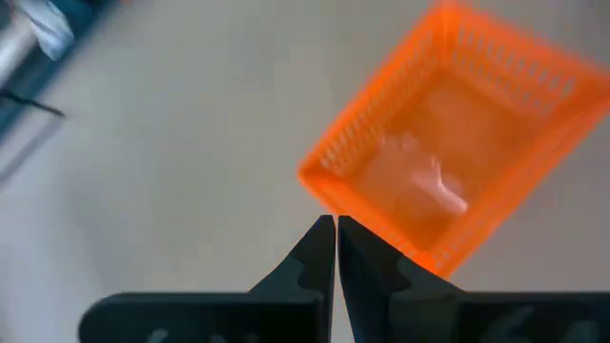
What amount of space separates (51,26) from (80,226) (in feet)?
0.892

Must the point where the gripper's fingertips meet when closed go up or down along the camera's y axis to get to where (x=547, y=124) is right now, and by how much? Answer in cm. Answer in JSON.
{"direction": "up", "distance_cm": 5.5}

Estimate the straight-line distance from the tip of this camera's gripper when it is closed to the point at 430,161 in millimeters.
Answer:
162

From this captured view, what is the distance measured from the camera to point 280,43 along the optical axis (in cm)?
31.7

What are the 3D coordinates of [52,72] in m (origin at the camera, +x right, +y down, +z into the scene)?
(-0.377, -0.150, 0.452)

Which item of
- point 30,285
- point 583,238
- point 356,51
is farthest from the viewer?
point 30,285

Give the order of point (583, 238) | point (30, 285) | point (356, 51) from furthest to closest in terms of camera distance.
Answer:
point (30, 285) > point (356, 51) > point (583, 238)

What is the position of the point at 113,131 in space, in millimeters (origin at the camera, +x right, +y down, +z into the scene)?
(-246, -54, 389)

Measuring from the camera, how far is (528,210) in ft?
0.704

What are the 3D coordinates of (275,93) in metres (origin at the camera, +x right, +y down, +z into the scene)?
(-0.032, -0.080, 0.308)

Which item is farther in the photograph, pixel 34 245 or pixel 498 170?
pixel 34 245

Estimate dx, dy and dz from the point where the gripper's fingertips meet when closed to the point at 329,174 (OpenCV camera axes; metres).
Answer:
(0.009, -0.019, 0.157)

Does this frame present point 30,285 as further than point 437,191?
Yes

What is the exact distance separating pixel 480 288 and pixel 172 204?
0.297m

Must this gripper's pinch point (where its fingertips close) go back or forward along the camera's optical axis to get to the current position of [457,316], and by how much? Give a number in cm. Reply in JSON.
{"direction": "back", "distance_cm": 7.4}

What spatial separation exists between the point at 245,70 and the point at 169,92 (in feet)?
0.345

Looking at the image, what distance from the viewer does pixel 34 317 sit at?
15.05 inches

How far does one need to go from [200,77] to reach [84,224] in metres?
0.234

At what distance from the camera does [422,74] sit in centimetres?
25.4

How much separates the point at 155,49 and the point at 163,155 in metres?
0.144

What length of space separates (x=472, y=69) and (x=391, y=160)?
9.5 centimetres

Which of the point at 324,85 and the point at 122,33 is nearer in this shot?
the point at 324,85

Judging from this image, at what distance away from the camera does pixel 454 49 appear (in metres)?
0.245

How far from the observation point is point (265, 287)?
59mm

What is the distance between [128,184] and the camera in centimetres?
36.3

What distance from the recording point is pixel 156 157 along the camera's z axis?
0.354 meters

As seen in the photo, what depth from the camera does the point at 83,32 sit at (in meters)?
0.433
